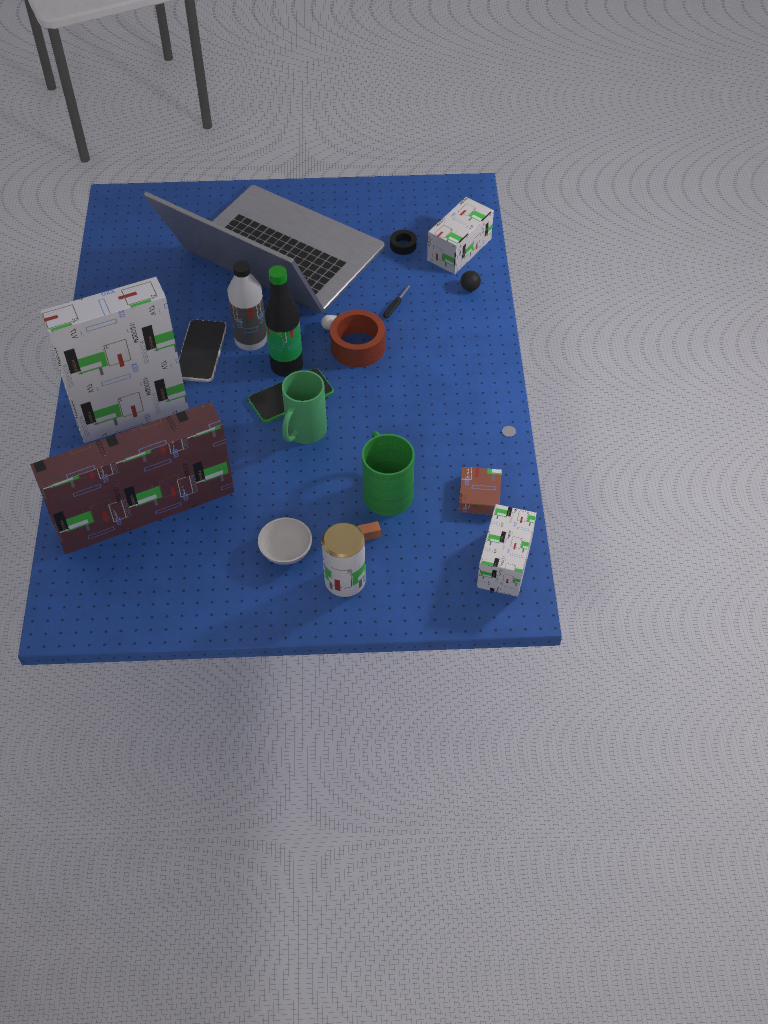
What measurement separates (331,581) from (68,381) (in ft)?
1.814

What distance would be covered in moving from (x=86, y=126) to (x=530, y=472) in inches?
88.04

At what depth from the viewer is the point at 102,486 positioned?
1907 mm

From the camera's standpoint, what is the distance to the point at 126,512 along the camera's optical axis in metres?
1.982

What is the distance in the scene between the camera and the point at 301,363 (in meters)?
2.223

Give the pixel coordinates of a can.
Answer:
[344, 559]

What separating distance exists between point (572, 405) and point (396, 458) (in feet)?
3.549

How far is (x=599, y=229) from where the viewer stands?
3.388 metres

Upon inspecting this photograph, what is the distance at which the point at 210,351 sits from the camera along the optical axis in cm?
224.9

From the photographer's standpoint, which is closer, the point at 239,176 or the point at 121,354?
the point at 121,354

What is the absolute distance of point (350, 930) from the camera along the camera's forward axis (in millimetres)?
2260

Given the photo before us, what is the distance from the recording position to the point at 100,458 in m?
1.881

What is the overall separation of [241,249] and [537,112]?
1.816 meters

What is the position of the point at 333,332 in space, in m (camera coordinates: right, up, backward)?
(-0.092, 0.329, -2.222)

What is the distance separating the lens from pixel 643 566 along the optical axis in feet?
8.960

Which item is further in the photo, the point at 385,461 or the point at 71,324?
the point at 385,461

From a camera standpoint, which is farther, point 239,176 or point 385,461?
point 239,176

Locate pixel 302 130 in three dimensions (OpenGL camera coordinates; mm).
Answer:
(-245, 1148, -3650)
